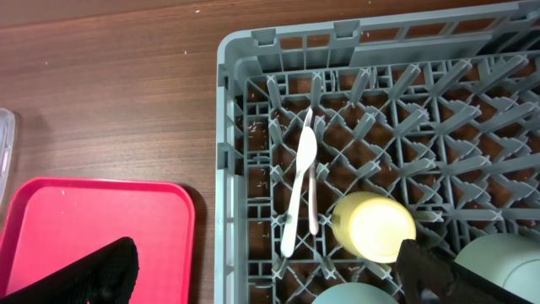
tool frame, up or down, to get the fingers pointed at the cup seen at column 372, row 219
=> Down
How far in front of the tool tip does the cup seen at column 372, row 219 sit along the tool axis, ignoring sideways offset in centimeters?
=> ~12.3 cm
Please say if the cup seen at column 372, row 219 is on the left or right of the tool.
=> Right
